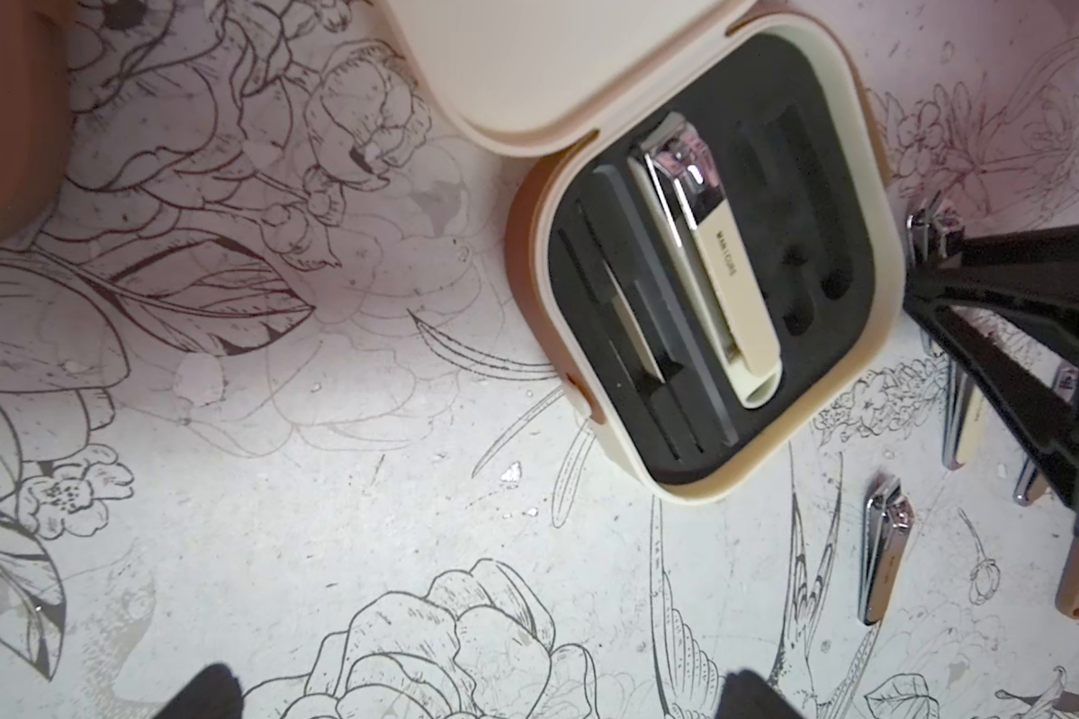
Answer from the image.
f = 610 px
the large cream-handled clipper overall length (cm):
8.4
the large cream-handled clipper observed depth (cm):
15.7
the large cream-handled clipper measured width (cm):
2.0
